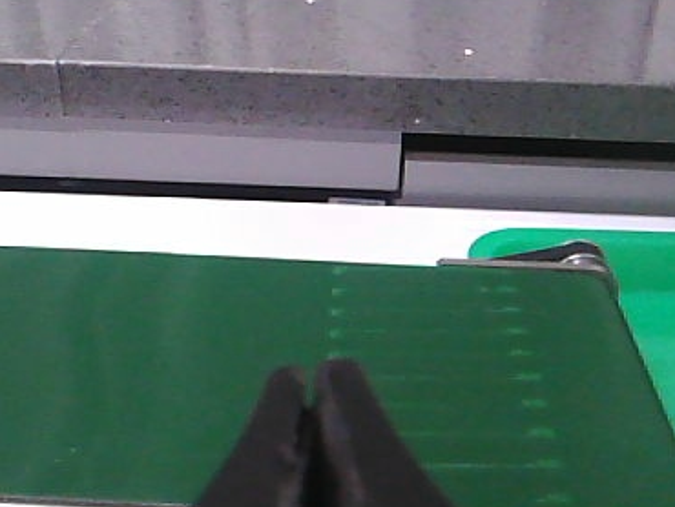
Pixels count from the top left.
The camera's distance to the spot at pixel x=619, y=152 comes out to 58.5 cm.
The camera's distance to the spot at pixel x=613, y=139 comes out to 56.3 cm.
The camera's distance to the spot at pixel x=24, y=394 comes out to 32.6 cm.
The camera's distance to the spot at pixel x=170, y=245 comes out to 55.0 cm.
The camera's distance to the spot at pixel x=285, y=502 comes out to 8.4 cm.
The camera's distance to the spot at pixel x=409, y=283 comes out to 39.5 cm.
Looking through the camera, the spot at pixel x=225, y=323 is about 36.7 cm away.
